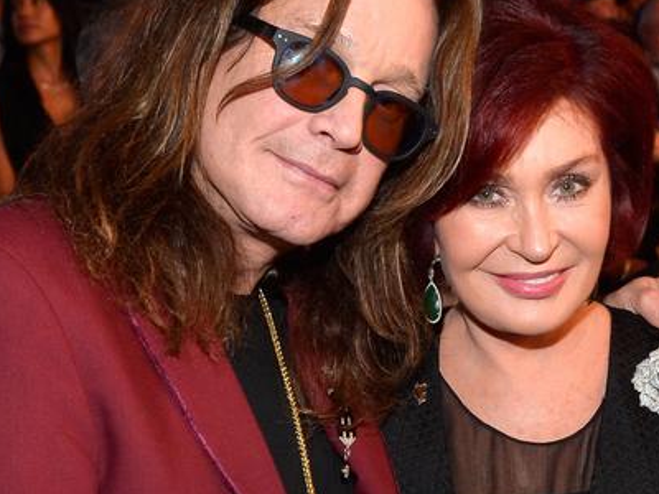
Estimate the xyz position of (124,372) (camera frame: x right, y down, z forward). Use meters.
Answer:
(-0.25, 0.15, 1.51)

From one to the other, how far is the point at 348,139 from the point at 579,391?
89 centimetres

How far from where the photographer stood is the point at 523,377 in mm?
2408

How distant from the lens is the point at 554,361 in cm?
241

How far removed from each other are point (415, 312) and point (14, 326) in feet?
3.30

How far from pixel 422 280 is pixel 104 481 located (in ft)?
3.36

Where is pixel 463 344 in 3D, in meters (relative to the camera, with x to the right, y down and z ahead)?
(0.27, 0.20, 2.49)

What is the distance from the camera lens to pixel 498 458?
2.33 m

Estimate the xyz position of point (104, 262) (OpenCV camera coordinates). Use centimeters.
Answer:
(-28, 2, 158)

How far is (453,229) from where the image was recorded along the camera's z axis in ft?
7.47

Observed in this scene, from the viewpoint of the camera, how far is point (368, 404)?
2152mm

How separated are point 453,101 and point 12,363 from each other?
0.89m

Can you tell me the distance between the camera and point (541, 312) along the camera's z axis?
223 cm

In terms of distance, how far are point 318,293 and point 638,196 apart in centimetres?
69

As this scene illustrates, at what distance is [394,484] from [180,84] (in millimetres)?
831

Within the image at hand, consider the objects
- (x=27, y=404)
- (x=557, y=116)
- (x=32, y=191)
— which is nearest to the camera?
(x=27, y=404)

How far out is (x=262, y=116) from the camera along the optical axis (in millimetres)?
1730

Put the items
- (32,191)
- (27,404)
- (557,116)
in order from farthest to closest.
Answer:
1. (557,116)
2. (32,191)
3. (27,404)

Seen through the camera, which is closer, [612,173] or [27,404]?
[27,404]

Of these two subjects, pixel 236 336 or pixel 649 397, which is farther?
pixel 649 397

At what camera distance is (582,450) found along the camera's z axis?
7.64 feet

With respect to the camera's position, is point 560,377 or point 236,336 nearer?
point 236,336

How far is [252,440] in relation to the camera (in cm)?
162
